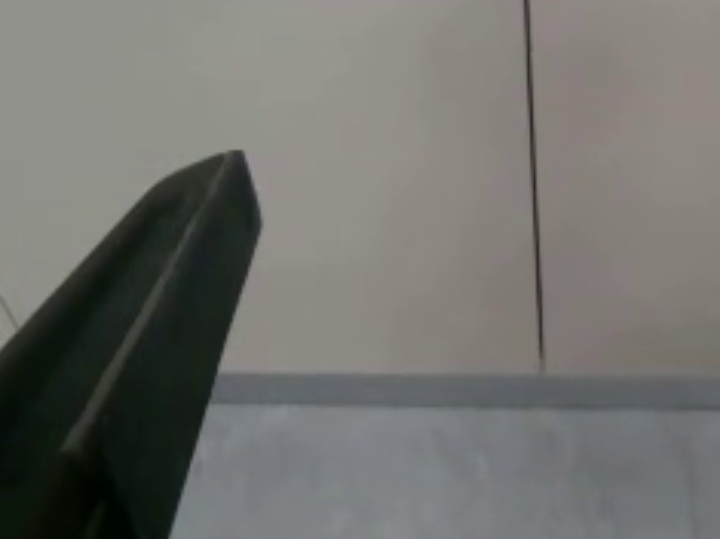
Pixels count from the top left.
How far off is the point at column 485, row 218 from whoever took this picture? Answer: Close to 25.1 inches.
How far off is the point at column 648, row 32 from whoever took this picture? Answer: Close to 20.6 inches.
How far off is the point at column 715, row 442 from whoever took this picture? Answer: Close to 31.2 inches.
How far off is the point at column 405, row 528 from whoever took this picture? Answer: Close to 31.3 inches.
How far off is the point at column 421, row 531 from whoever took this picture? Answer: Close to 31.1 inches.
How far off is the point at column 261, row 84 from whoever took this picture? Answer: Close to 23.3 inches.
